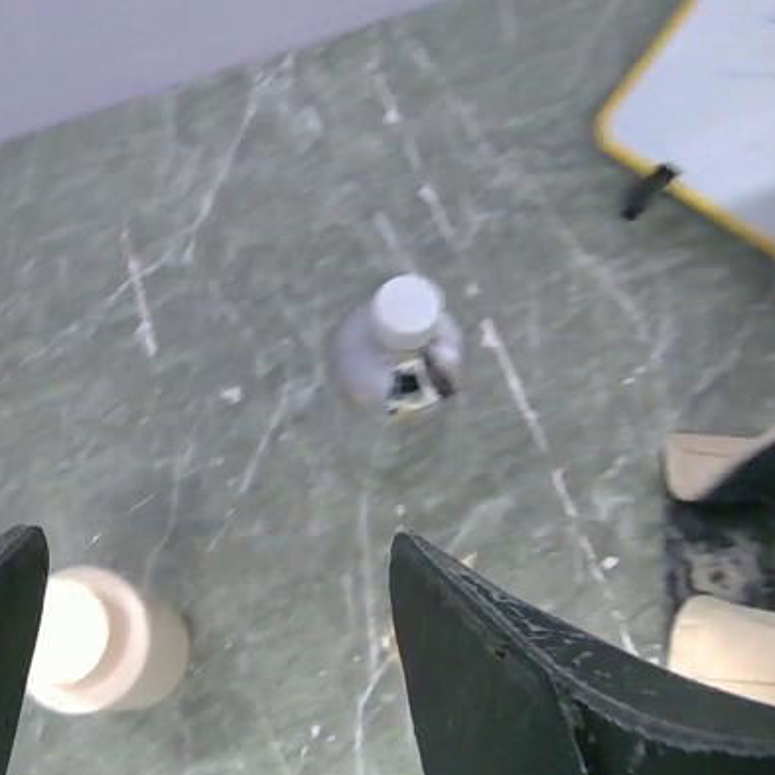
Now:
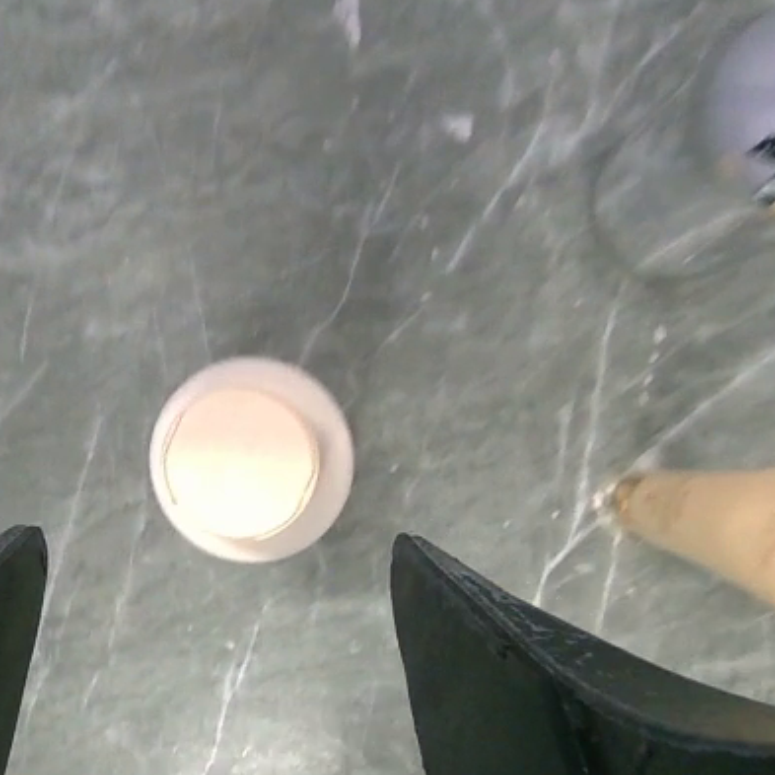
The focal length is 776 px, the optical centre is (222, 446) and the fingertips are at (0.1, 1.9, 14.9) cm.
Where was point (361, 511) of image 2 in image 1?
[209, 685]
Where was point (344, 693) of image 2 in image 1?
out of view
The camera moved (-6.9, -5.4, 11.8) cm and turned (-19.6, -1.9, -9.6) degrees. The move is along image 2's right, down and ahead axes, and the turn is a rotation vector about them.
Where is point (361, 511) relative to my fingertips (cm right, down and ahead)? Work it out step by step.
Same point in image 1: (209, 685)
Lens distortion: small
Corrected for the turn = (209, 685) rotated by (19.6, 1.9, 9.6) degrees = (219, 410)
Shift in x = 219 - 361 = -142 px
Pixels from centre = 219 - 222 = -3 px
Depth = (focal length * move right - pixels from centre * move ahead) / shift = (776 * (-6.9) - (-3) * 11.8) / (-142) = (-5354.4 - (-35.4)) / (-142) = -5319 / (-142) = 37.5 cm
Right of the camera = (x - centre x) * depth / focal length = (361 - 222) * 37.5 / 776 = 6.7 cm
Down from the camera = (y - centre y) * depth / focal length = (511 - 446) * 37.5 / 776 = 3.1 cm
Offset = (right, down, depth) - fingertips = (6.7, 3.1, 37.5) - (0.1, 1.9, 14.9) = (6.6, 1.2, 22.6) cm
Would the fingertips close on that exact spot? no
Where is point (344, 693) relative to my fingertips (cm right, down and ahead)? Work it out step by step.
Same point in image 1: out of view, so can't triangulate
Depth ~ 38.0 cm
Right of the camera = (x - centre x) * depth / focal length = (344 - 222) * 38.0 / 776 = 6.0 cm
Down from the camera = (y - centre y) * depth / focal length = (693 - 446) * 38.0 / 776 = 12.1 cm
Offset = (right, down, depth) - fingertips = (6.0, 12.1, 38.0) - (0.1, 1.9, 14.9) = (5.9, 10.2, 23.1) cm
Would the fingertips close on that exact spot? no
